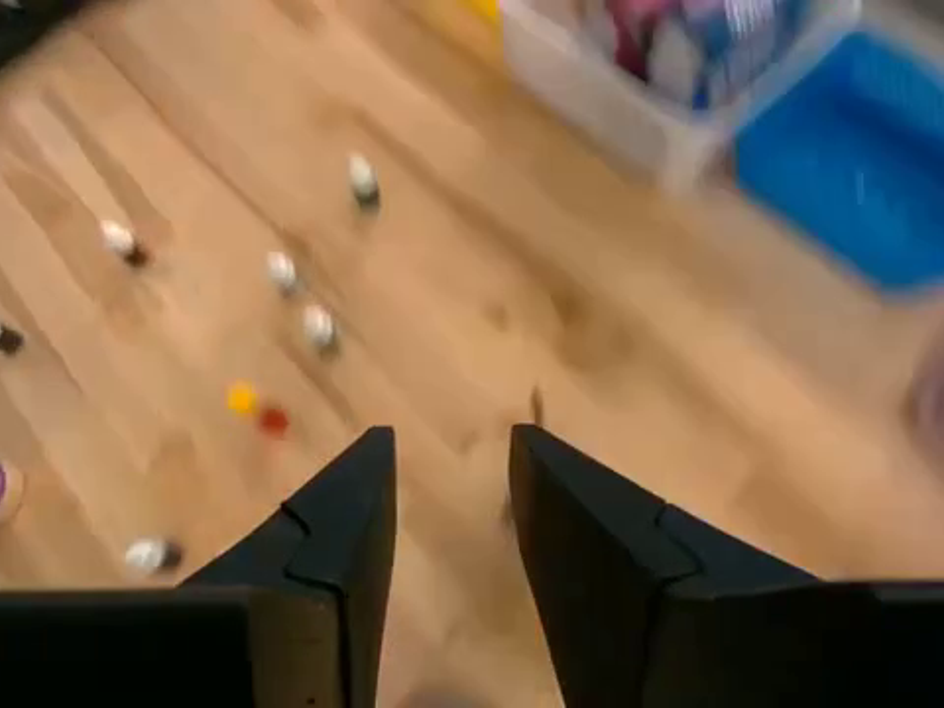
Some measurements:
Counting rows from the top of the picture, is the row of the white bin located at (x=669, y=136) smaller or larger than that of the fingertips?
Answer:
The row number is smaller for the white bin located at (x=669, y=136).
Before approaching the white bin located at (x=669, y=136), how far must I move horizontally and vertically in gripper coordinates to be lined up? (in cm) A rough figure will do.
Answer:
It's 15 cm right and 4 cm up in the gripper's frame.
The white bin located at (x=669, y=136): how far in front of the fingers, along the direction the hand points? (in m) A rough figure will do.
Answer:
Estimated 0.32 m.
